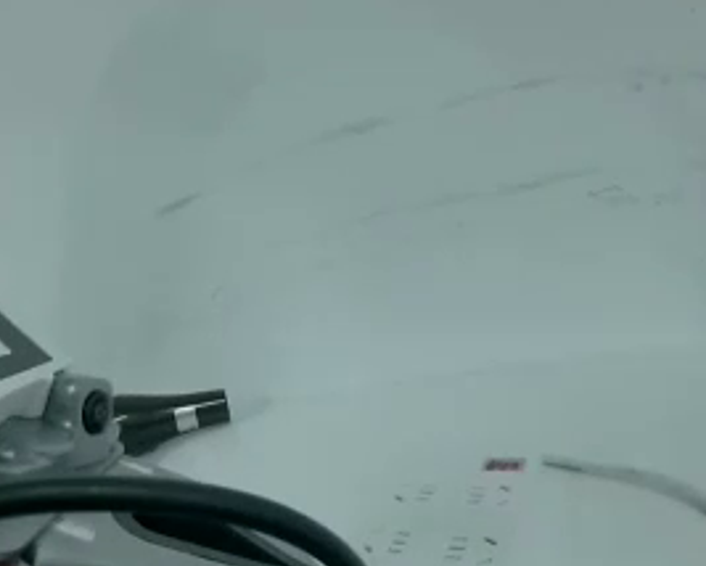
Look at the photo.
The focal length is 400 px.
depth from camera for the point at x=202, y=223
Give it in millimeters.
roughly 560mm
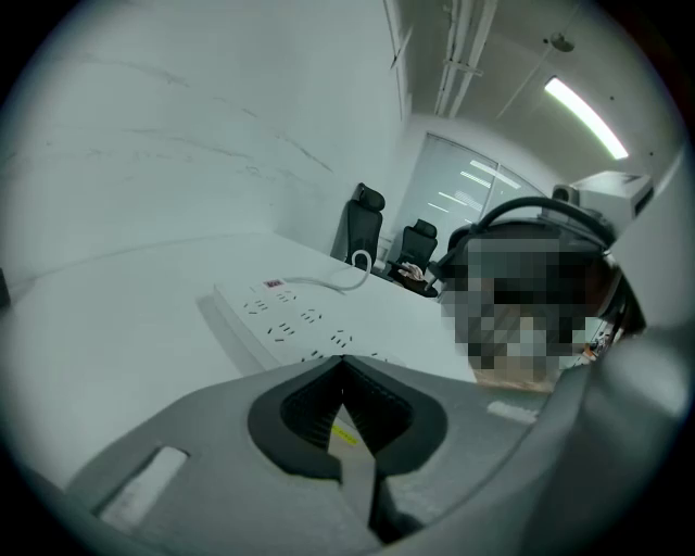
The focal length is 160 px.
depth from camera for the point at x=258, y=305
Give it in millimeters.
roughly 162mm
